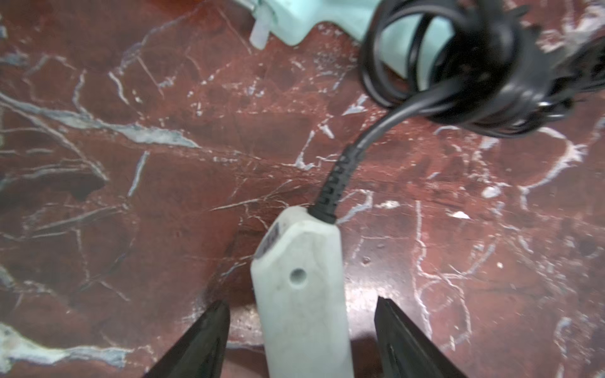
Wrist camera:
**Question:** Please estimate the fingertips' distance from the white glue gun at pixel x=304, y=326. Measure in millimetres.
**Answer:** 21 mm

